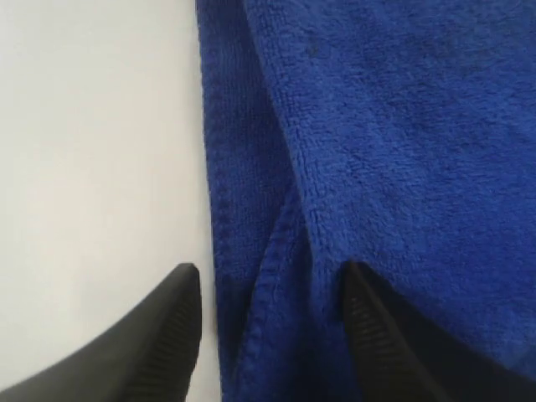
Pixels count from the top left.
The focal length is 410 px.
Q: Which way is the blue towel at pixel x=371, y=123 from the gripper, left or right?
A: To bring the tool in line with the blue towel at pixel x=371, y=123, nudge it right.
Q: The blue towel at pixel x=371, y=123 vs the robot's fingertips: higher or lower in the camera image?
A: The blue towel at pixel x=371, y=123 is higher in the camera image.
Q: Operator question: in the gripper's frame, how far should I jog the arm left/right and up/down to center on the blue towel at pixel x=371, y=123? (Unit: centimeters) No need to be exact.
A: Aligning the claw with the blue towel at pixel x=371, y=123 in the gripper frame takes 3 cm right and 4 cm up.
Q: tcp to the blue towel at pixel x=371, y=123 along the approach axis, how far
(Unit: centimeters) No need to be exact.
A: In the pointing direction, the distance still to close between the jaws and the blue towel at pixel x=371, y=123 is 2 cm.
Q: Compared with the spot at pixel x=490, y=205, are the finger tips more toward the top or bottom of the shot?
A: The finger tips are closer to the bottom edge than the spot at pixel x=490, y=205.
